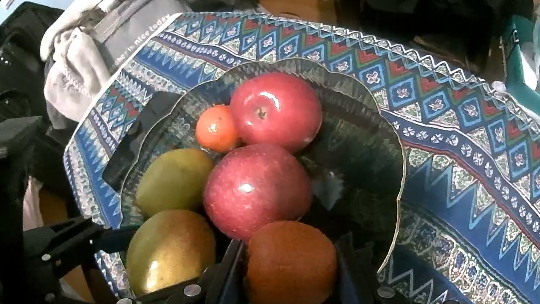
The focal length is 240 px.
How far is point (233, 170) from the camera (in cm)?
14.3
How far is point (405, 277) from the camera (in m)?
0.131
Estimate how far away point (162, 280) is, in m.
0.122
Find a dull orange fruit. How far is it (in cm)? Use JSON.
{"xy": [292, 269], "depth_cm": 8.9}
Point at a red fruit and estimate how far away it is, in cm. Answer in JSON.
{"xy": [275, 108], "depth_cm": 16.4}
